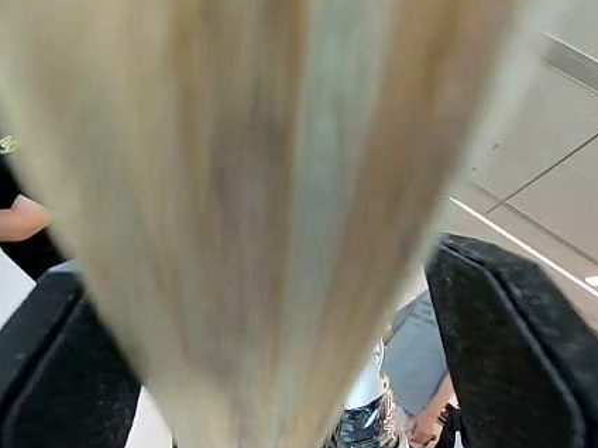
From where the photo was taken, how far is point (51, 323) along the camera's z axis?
0.060 meters

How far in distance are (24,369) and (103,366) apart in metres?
0.015

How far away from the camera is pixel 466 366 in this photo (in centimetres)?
8.1

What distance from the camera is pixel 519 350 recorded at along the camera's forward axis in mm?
62

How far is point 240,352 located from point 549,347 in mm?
44

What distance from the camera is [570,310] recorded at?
6.3cm

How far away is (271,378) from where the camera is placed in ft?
0.240

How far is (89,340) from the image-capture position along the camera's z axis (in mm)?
64

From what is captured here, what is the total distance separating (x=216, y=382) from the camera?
0.240 ft

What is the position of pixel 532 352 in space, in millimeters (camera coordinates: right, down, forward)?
(31, 17, 59)

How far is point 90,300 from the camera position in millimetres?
64

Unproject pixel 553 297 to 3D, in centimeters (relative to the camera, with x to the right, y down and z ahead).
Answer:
(3.7, 1.1, 6.5)

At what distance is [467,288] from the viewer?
0.078 metres

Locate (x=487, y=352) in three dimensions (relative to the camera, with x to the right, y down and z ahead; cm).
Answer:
(3.1, 2.1, 7.1)
